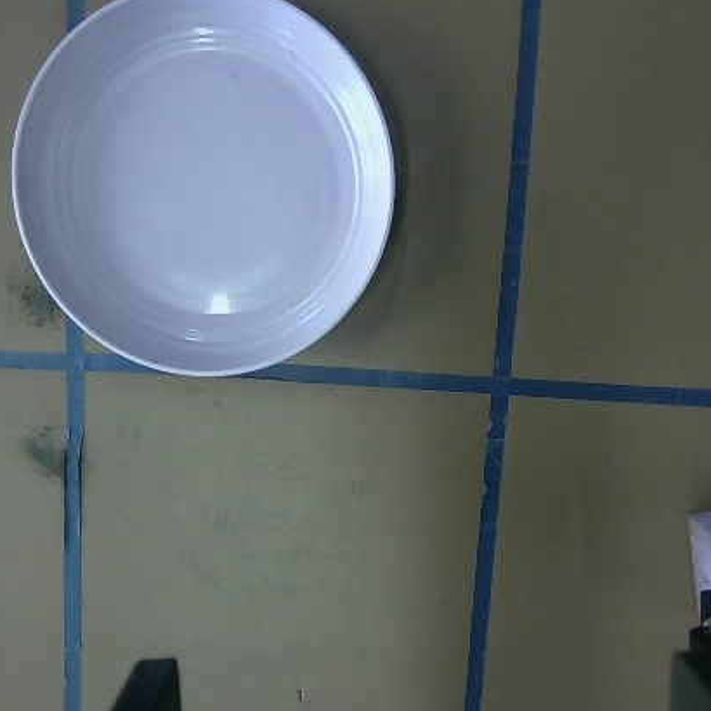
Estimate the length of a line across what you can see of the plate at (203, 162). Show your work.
Actual size ~ 19.8 cm
Edges: (13, 178), (394, 178)
Size in pixels = 394 - 13 = 381 px
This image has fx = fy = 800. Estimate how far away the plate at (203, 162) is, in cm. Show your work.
Depth = focal length * actual size / size in pixels = 800 * 19.8 / 381 = 41.6 cm
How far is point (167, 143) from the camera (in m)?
0.431
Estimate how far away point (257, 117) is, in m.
0.428
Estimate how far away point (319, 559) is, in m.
0.466
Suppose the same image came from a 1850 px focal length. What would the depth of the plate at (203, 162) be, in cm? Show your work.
Depth = focal length * actual size / size in pixels = 1850 * 19.8 / 381 = 96.1 cm
